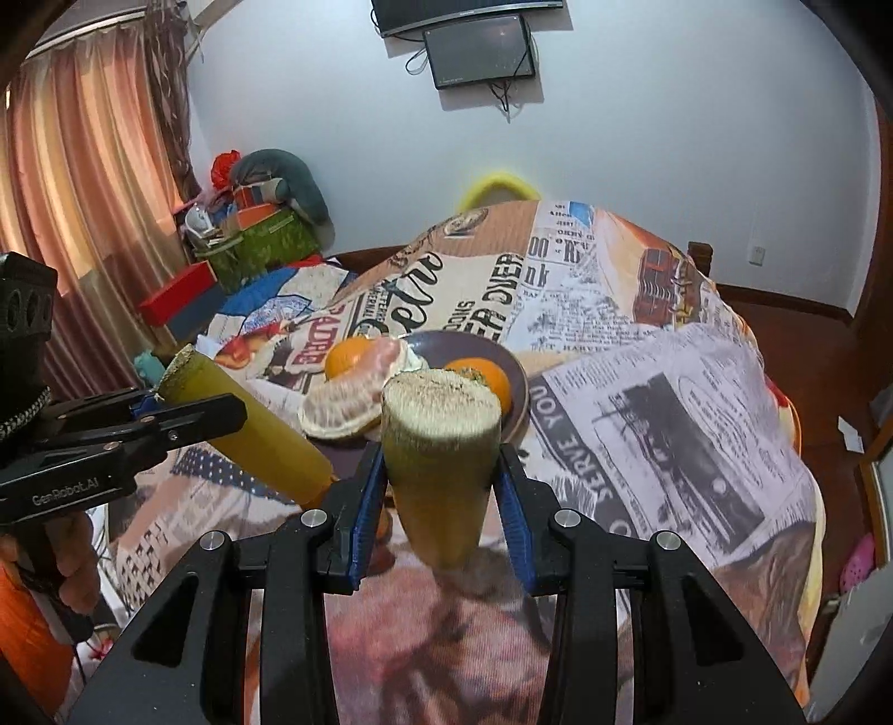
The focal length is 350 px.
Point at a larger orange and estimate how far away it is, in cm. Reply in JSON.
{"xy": [479, 363], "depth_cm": 26.0}
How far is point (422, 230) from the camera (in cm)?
154.2
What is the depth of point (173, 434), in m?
0.111
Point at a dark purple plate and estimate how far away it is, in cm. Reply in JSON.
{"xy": [438, 346], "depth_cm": 34.9}
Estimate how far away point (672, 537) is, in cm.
6.1
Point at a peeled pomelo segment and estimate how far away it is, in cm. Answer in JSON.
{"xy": [342, 406], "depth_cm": 26.8}
